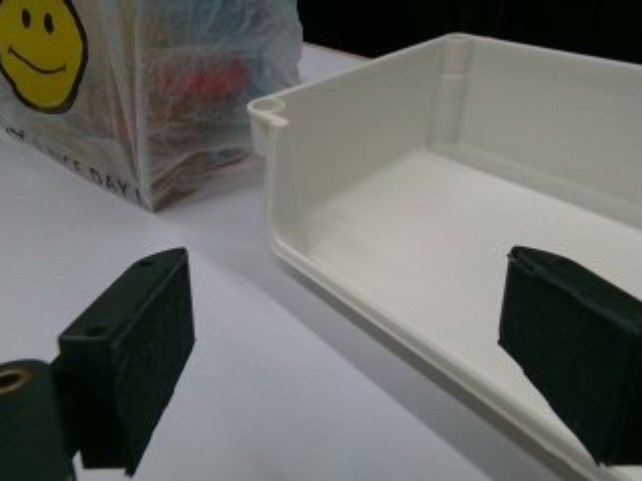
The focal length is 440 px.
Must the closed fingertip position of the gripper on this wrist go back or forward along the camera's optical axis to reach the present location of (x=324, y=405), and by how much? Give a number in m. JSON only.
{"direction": "forward", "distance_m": 0.067}

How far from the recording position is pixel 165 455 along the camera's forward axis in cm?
16.4

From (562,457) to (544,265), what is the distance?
0.103 meters

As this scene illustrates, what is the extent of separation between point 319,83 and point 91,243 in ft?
0.554

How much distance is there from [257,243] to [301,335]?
0.249ft

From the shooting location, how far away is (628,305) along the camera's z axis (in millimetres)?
72

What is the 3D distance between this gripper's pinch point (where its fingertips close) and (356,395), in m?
0.091

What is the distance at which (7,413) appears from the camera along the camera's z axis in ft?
0.175

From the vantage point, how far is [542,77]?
28.9 cm

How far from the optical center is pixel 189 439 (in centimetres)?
16.8

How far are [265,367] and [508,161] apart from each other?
23.8cm

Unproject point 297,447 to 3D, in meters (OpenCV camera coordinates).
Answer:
(-0.009, 0.079, 0.166)

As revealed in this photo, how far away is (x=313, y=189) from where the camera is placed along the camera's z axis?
276 millimetres

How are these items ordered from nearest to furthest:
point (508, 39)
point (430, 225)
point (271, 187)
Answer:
1. point (271, 187)
2. point (430, 225)
3. point (508, 39)

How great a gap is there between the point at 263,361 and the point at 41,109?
26.5 centimetres

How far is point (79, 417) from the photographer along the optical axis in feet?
0.213

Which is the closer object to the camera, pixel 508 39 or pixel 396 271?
pixel 396 271

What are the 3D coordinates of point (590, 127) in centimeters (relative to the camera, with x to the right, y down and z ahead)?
(17.1, -7.2, 27.9)

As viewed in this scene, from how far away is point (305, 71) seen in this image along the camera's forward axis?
1.664 feet

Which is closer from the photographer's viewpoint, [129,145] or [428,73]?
[129,145]

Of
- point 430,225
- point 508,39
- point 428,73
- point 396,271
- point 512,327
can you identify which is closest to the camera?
point 512,327

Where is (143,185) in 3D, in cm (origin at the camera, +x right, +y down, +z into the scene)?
(-11.4, -3.6, 27.7)

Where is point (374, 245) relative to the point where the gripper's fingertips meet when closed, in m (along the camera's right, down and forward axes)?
(0.026, -0.006, 0.146)

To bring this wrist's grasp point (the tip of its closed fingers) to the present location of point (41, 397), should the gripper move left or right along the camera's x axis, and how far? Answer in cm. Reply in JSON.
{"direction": "left", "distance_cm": 4.3}

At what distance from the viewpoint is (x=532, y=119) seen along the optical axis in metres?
0.303

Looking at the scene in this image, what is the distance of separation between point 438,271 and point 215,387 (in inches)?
5.18
